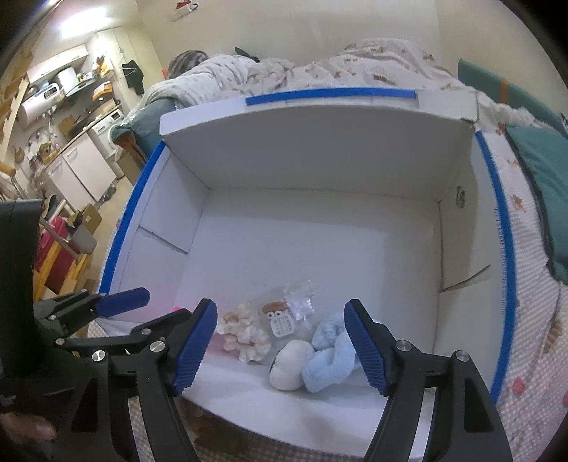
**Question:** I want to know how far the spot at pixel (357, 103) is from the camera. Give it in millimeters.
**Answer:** around 142 mm

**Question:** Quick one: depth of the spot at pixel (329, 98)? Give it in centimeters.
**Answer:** around 32.8 cm

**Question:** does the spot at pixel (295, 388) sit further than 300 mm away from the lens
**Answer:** no

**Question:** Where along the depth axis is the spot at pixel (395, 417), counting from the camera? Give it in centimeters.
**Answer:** around 4.1 cm

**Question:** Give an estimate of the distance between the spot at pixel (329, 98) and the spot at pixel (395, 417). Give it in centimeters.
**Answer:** around 43.2 cm

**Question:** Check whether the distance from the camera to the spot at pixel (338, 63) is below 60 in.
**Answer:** yes

